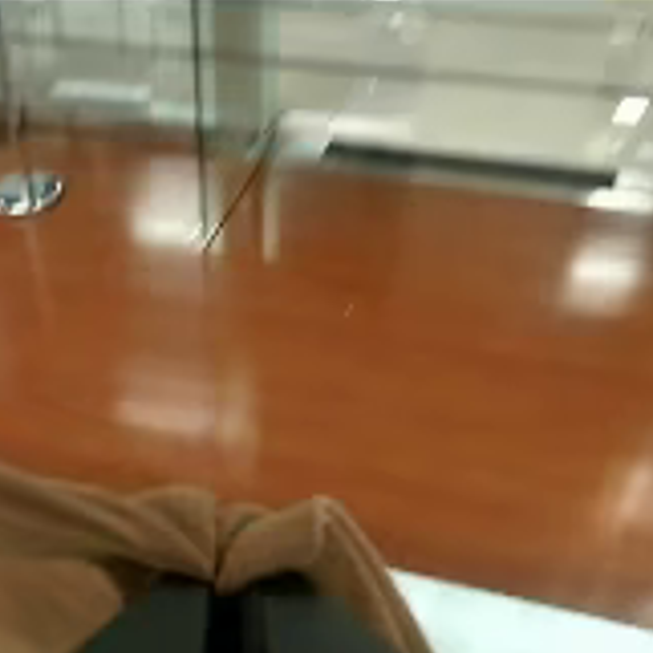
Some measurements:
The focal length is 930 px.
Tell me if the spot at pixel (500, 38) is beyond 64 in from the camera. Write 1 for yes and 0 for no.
0
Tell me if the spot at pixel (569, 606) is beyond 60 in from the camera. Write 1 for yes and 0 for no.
0
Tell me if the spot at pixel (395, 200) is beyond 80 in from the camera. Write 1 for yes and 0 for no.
0
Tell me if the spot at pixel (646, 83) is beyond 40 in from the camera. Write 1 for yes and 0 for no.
1
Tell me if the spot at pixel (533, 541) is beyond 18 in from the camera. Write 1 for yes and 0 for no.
1
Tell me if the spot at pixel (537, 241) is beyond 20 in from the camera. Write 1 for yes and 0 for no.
1
